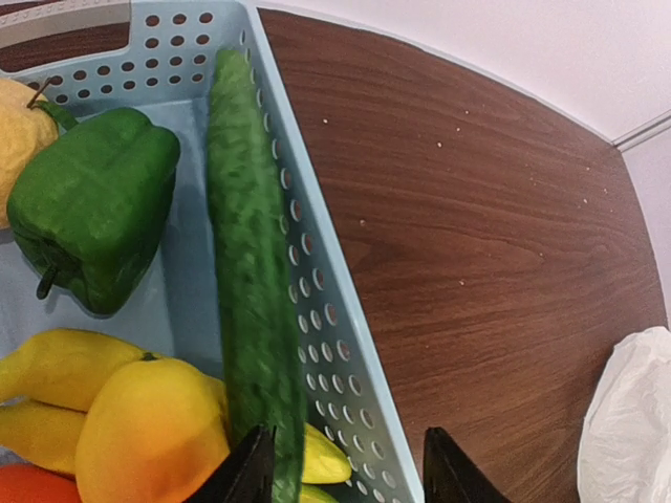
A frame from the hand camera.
Question: Which way does the plastic bag located at (625, 442) travel if it's shoved outward, away from the photo's middle, left or right?
Answer: Right.

Question: A person stands in front of the camera, facing it. Which of their hands, left or right, is farther from the yellow fruit located at (152, 444)?
Answer: Left.

